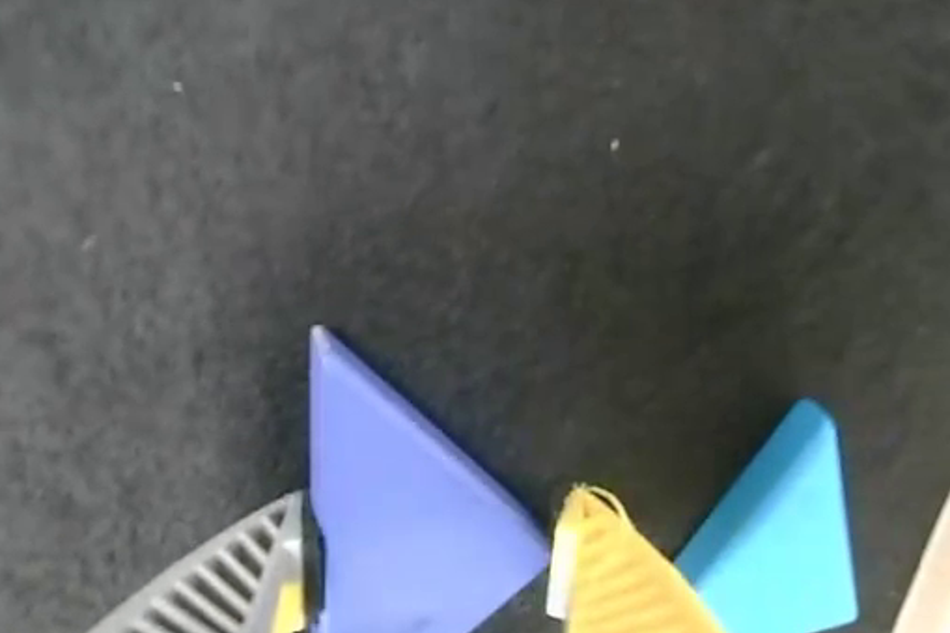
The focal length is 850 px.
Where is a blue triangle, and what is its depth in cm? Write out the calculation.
Position in the image: (430, 548)
Edges: (324, 540), (544, 538)
Size in the image = √((544 − 324)² + (540 − 538)²) = 220 px
Physical size ≈ 2.9 cm
Distance from the camera = focal length × physical size ÷ size in the image = 850 × 2.9 ÷ 220 = 11.2 cm
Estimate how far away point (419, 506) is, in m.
0.11
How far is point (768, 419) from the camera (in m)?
0.11
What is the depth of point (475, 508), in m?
0.11
